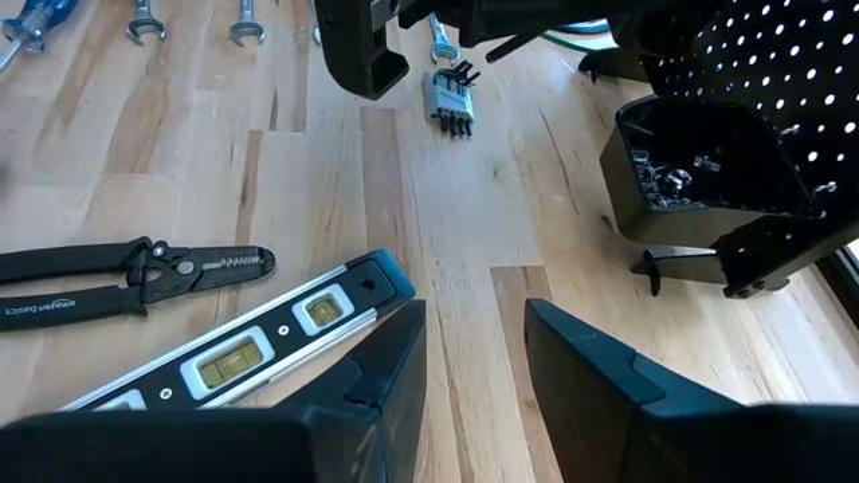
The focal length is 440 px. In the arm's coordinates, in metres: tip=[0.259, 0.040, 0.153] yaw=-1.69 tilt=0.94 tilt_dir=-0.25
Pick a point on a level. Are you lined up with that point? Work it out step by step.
Level: at (257, 341)
Going straight down, the gripper lands at: (401, 429)
Gap right in the picture ≈ -0.086 m
Gap up in the picture ≈ 0.040 m
Picture right, in the arm's axes = (cos(yaw), sin(yaw)) = (cos(-1.69), sin(-1.69)) = (-0.119, -0.993)
Picture up, in the arm's axes = (-sin(yaw), cos(yaw)) = (0.993, -0.119)
Move = gap right * picture right + gap up * picture up = -0.086 * (-0.119, -0.993) + 0.040 * (0.993, -0.119) = (0.050, 0.081) m
Goal = tip + move = (0.259, 0.040) + (0.050, 0.081) = (0.309, 0.121) m
Length of the move = sqrt(0.050^2 + 0.081^2) = 0.095 m
Lined up (within 0.02 m)? 0.095 >= 0.02, so no
